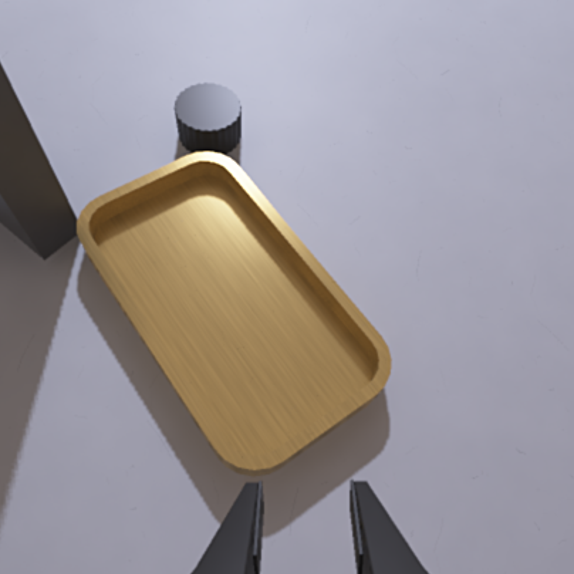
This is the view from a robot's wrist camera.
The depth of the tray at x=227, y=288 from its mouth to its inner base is 1.7 cm.
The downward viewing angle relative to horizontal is 60 deg.
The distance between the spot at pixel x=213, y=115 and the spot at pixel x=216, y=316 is 17.8 cm.
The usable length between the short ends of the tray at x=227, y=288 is 22.6 cm.
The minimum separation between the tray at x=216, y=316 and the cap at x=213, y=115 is 1.9 cm.
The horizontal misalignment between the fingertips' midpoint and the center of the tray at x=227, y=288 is 16.3 cm.
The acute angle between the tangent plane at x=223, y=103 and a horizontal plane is 0 deg.
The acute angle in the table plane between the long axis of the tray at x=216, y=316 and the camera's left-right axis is 54 deg.
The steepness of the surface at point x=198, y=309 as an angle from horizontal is 0 deg.
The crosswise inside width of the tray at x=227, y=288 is 12.0 cm.
